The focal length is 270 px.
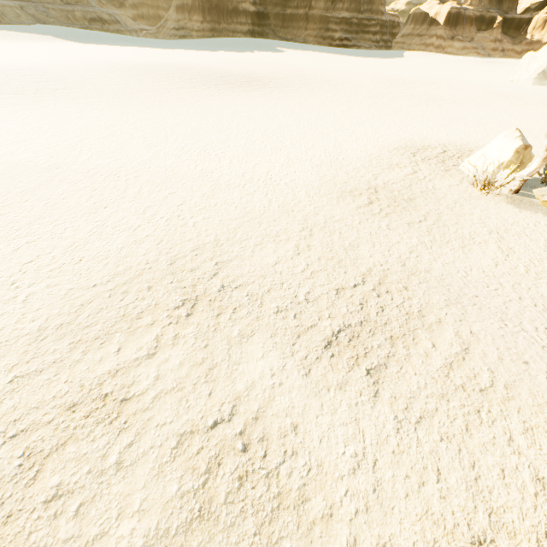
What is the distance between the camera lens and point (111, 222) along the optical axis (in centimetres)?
706

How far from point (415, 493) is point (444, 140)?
53.1 ft

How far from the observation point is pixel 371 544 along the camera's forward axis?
2.84m

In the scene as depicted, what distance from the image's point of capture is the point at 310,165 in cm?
1070

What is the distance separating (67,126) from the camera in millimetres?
12891

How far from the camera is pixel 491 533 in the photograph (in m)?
2.95

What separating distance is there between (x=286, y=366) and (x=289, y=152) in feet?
32.6

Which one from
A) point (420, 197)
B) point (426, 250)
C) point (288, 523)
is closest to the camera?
point (288, 523)

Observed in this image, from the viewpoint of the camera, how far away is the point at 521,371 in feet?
14.5

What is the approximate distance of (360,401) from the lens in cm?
394

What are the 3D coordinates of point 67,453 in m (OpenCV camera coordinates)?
(-2.49, 2.18, 3.31)

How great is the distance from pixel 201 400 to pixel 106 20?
316 ft

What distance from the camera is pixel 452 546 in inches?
113

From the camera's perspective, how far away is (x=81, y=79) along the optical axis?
22422 millimetres

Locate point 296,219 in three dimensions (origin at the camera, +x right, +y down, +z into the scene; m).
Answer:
(0.63, -1.51, 7.62)

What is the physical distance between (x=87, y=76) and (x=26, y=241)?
26.2 metres

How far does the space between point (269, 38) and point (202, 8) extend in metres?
18.1

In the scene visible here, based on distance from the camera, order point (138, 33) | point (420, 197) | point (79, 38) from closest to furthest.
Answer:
point (420, 197), point (79, 38), point (138, 33)

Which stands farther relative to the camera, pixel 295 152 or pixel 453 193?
pixel 295 152

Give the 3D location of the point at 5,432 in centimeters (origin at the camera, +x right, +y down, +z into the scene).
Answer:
(-337, 200, 344)

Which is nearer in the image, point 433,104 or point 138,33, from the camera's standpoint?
point 433,104

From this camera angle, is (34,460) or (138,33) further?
(138,33)

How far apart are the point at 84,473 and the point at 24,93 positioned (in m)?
24.5
